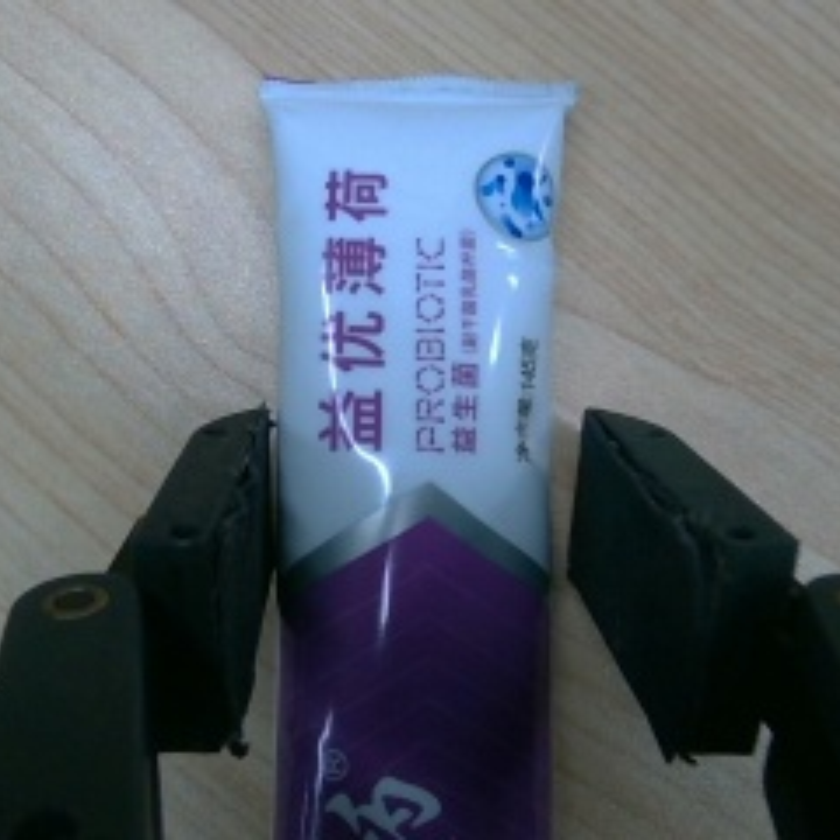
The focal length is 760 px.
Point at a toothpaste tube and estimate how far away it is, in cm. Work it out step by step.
Pixel: (414, 456)
Opposite edges: (278, 458), (547, 458)
Apparent span = 547 - 278 = 269 px
Real span: about 3.2 cm
Distance from the camera = focal length * real span / apparent span = 760 * 3.2 / 269 = 9.0 cm
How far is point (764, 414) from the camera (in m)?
0.111
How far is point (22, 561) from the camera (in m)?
0.112
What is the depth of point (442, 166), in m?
0.102
